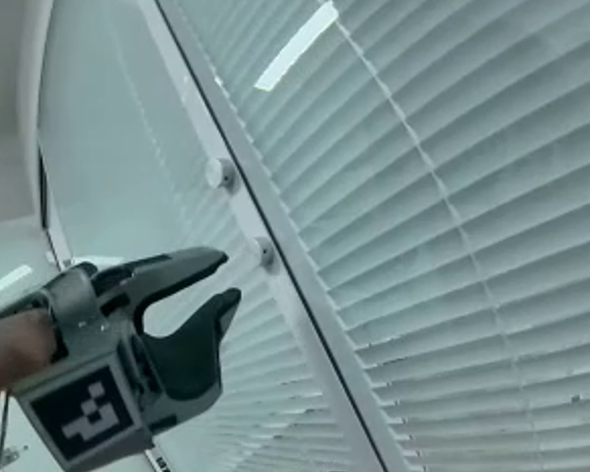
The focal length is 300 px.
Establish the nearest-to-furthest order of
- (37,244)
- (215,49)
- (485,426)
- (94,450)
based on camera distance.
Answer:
(94,450), (485,426), (215,49), (37,244)

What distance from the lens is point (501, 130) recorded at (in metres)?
0.192

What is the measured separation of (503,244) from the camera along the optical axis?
196mm

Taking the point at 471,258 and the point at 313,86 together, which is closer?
the point at 471,258

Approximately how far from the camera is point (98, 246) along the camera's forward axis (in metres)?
0.900

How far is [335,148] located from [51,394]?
28.0cm

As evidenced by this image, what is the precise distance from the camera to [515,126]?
0.185 m

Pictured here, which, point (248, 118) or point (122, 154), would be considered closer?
point (248, 118)

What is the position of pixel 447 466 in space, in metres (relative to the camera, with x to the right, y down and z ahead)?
(0.156, 0.223, 0.226)

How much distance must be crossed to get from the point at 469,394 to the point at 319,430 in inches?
8.80

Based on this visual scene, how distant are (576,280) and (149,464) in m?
2.496

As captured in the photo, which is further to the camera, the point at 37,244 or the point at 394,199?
the point at 37,244

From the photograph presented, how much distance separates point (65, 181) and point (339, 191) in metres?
1.245

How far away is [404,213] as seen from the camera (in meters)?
0.250

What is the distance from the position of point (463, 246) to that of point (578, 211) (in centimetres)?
8.5

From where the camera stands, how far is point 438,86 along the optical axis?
21.9 cm

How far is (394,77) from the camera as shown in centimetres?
24.2

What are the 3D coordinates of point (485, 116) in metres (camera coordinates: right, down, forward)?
(0.129, -0.090, 0.198)

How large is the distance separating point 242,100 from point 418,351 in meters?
0.334

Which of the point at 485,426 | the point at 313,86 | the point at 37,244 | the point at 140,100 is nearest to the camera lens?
the point at 485,426

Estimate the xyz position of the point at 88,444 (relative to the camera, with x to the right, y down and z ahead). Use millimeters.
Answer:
(-117, 105, 123)

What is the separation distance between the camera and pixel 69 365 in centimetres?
12.7

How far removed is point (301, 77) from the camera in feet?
1.003
